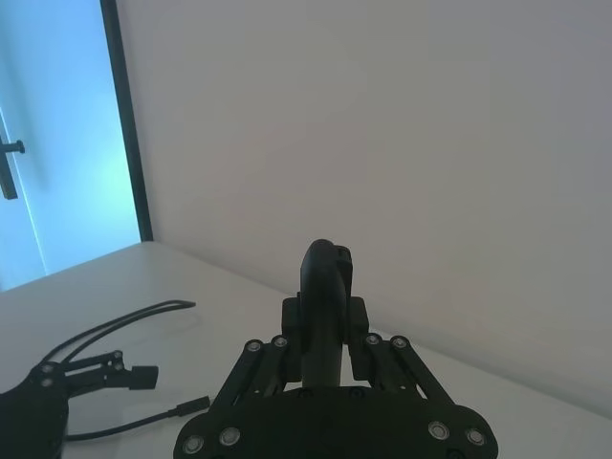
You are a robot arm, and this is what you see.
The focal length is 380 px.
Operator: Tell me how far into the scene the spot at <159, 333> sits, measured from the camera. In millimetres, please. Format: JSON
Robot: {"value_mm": 439}
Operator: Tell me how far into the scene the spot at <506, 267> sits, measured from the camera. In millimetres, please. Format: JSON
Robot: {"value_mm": 345}
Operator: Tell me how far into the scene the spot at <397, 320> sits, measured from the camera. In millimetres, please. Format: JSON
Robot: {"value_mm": 438}
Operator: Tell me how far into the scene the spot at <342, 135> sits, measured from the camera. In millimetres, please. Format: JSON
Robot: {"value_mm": 416}
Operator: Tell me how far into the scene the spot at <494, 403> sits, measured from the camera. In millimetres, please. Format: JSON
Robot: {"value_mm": 327}
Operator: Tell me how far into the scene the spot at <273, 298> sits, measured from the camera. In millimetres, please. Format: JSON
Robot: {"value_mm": 498}
